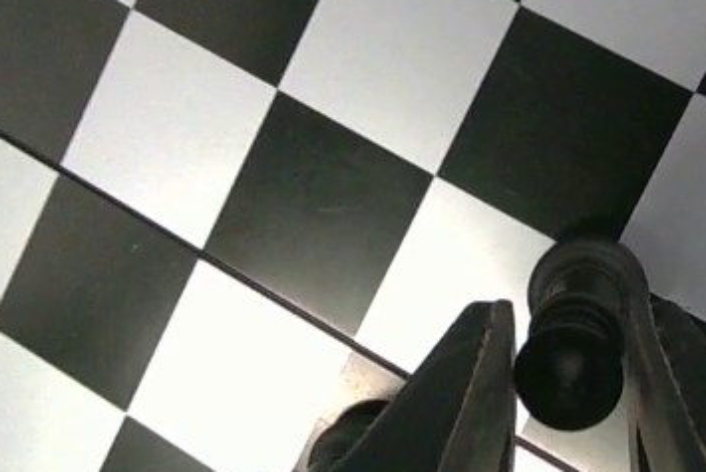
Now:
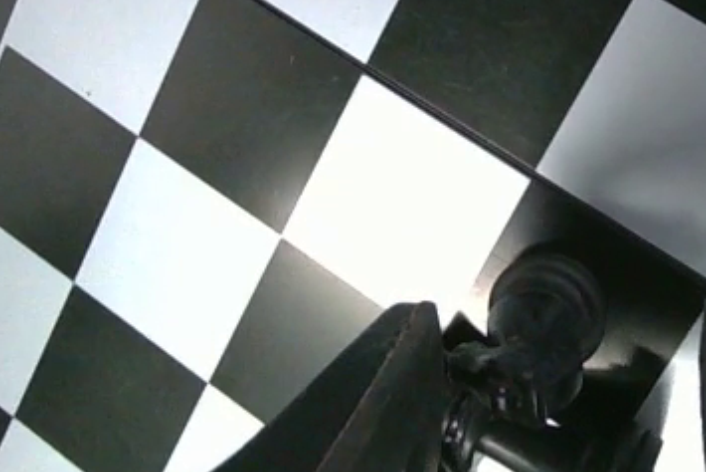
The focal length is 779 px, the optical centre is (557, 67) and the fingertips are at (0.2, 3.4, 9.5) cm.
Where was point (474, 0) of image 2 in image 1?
[295, 191]
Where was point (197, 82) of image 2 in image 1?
[46, 271]
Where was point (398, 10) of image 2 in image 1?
[229, 201]
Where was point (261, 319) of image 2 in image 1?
out of view
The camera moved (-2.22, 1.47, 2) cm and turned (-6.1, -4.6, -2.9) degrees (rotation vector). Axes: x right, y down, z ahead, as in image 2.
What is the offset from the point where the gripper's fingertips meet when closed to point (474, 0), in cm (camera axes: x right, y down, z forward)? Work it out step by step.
Same point in image 1: (295, 191)
Lens distortion: small
With the camera's turn undone = (295, 191) rotated by (6.1, 4.6, 2.9) degrees = (362, 94)
Parallax in x = 362 - 474 = -112 px
Pixels from centre = 362 - 557 = -195 px
Depth = (focal length * move right - pixels from centre * move ahead) / parallax = (779 * (-2.22) - (-195) * 2) / (-112) = (-1729.38 - (-390)) / (-112) = -1339.38 / (-112) = 12.0 cm
Right of the camera = (x - centre x) * depth / focal length = (474 - 557) * 12.0 / 779 = -1.3 cm
Down from the camera = (y - centre y) * depth / focal length = (0 - 67) * 12.0 / 779 = -1.0 cm
Offset = (right, down, depth) - fingertips = (-1.3, -1.0, 12.0) - (0.2, 3.4, 9.5) = (-1.5, -4.4, 2.5) cm
Between the fingers? no
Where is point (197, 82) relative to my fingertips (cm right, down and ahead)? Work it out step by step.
Same point in image 1: (46, 271)
Lens distortion: small
With the camera's turn undone = (46, 271) rotated by (6.1, 4.6, 2.9) degrees = (133, 154)
Parallax in y = 154 - 82 = 72 px
Pixels from centre = 154 - 67 = 87 px
Depth = (focal length * move down - pixels from centre * move ahead) / parallax = (779 * 1.47 - 87 * 2) / 72 = (1145.13 - 174) / 72 = 971.13 / 72 = 13.5 cm
Right of the camera = (x - centre x) * depth / focal length = (197 - 557) * 13.5 / 779 = -6.2 cm
Down from the camera = (y - centre y) * depth / focal length = (82 - 67) * 13.5 / 779 = 0.3 cm
Offset = (right, down, depth) - fingertips = (-6.2, 0.3, 13.5) - (0.2, 3.4, 9.5) = (-6.4, -3.1, 4.0) cm
Between the fingers? no
